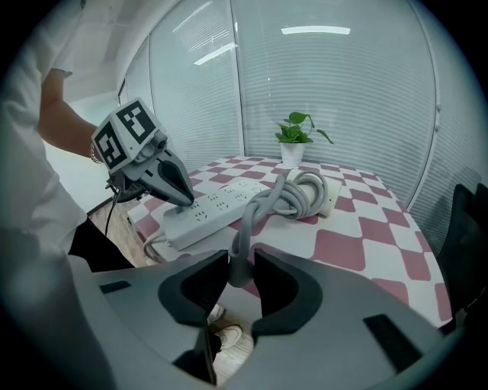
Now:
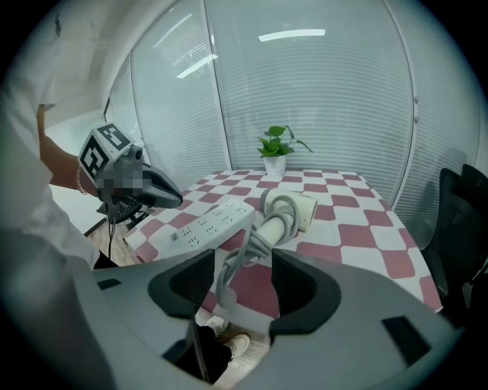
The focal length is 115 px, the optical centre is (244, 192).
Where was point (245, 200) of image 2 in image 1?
[259, 182]
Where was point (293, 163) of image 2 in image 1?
[310, 155]
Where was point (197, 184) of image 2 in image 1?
[208, 166]
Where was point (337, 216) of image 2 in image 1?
[357, 209]
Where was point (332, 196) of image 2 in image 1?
[351, 190]
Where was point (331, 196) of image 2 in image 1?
[349, 189]
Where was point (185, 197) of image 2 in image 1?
[194, 177]
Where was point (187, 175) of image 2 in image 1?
[198, 160]
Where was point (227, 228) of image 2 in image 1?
[240, 205]
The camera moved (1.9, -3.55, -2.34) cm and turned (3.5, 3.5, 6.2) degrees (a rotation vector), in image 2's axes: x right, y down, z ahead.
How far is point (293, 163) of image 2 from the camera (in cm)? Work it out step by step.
Same point in image 1: (310, 155)
Lens distortion: too large to triangulate
Depth: about 58.4 cm
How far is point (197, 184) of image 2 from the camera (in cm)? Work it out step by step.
Same point in image 1: (208, 166)
Lens distortion: small
Without the rotation = (208, 166) rotated by (-3.5, -3.5, -6.2) degrees = (198, 177)
Shift in y = 177 - 184 = -7 px, too small to triangulate
Depth: about 57.0 cm
